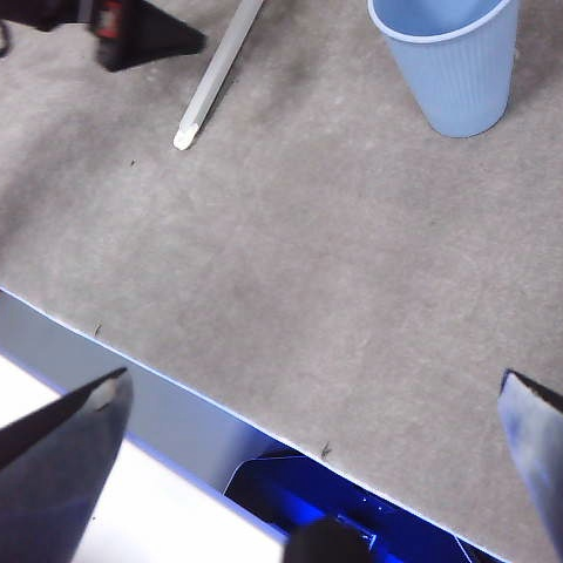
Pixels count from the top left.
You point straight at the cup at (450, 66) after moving 0.073 m to the right and 0.076 m up.
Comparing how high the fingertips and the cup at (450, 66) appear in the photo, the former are lower.
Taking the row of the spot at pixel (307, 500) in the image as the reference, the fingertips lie above it.
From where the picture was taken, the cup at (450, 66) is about 0.293 m away.
